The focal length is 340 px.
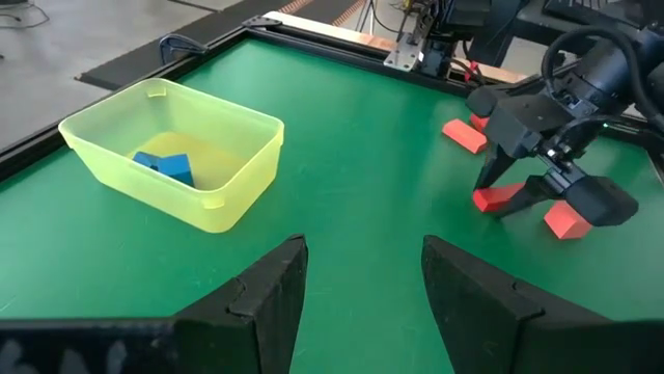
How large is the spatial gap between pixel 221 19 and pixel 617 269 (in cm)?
319.0

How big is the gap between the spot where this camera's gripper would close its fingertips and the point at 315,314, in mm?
193

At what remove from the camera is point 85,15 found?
2664mm

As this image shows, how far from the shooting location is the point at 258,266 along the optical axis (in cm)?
8.0

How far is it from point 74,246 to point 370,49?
1.866 feet

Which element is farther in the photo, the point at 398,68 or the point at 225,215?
the point at 398,68

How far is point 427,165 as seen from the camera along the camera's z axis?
43.6 centimetres

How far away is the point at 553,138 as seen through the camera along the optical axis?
0.922ft

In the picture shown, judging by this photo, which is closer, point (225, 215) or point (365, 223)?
point (225, 215)

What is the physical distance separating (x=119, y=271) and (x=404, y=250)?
259mm

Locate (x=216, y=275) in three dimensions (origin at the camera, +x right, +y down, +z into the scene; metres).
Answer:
(-0.105, 0.075, 0.295)

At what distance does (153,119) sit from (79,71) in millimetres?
2273

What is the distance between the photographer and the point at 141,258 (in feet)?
0.982

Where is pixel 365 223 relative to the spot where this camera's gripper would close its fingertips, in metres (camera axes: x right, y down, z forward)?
(0.022, 0.016, 0.246)

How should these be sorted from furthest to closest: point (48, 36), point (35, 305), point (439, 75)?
point (48, 36), point (439, 75), point (35, 305)

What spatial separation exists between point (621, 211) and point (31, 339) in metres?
0.359

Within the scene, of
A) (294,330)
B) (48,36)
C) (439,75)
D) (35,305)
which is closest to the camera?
(294,330)

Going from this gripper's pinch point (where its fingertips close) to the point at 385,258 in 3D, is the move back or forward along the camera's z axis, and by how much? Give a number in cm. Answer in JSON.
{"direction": "forward", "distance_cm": 21.8}

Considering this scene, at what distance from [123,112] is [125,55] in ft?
7.753

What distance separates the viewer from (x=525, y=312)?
0.060m

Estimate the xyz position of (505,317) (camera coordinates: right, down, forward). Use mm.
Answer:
(32, 24, 62)

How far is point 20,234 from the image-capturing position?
0.993 feet

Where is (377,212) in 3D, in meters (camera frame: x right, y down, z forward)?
(0.046, 0.024, 0.368)

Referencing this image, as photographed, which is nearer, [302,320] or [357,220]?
[302,320]

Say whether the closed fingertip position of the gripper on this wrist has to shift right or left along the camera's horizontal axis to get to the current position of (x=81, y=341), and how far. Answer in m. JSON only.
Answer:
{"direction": "left", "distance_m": 0.037}

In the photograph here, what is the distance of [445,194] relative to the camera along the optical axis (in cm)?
40.0

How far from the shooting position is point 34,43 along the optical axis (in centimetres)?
227.8
